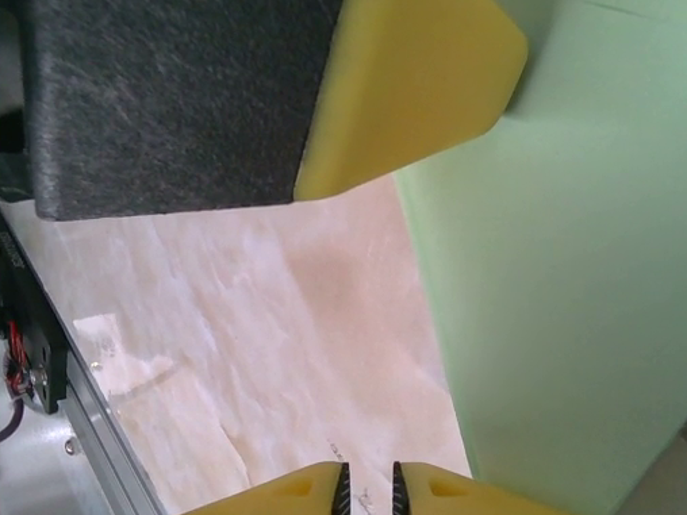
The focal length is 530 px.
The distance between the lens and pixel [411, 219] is 0.108 m.
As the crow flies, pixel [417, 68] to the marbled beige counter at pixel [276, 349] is 0.104 m.
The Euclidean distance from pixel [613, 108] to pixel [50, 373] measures 0.350 m.
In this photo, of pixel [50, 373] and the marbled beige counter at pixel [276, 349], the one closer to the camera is the marbled beige counter at pixel [276, 349].
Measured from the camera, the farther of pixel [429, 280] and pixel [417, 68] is pixel [429, 280].
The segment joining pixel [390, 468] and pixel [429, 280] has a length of 0.049 m.
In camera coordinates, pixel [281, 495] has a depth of 0.076 m.
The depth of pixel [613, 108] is 0.077 m.
